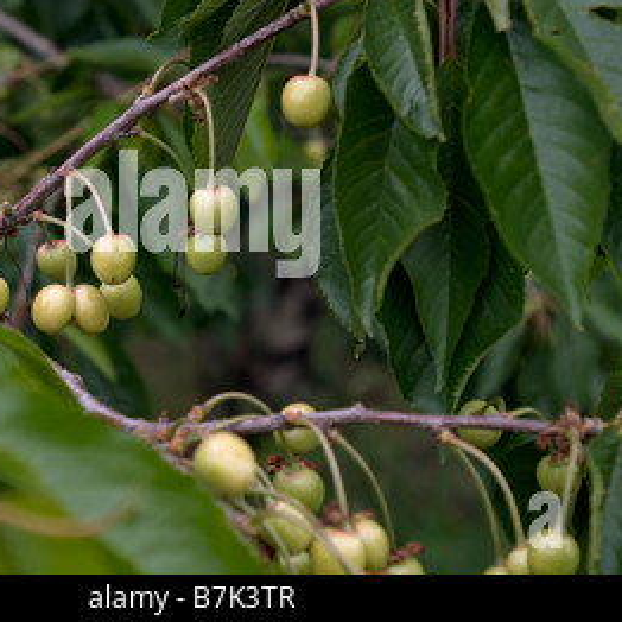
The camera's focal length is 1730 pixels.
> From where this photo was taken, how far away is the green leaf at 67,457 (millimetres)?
380 millimetres
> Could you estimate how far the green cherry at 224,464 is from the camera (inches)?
17 inches
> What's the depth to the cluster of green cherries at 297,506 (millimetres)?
434 millimetres
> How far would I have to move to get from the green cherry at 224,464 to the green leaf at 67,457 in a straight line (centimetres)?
6 centimetres
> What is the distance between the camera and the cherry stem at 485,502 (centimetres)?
46 centimetres
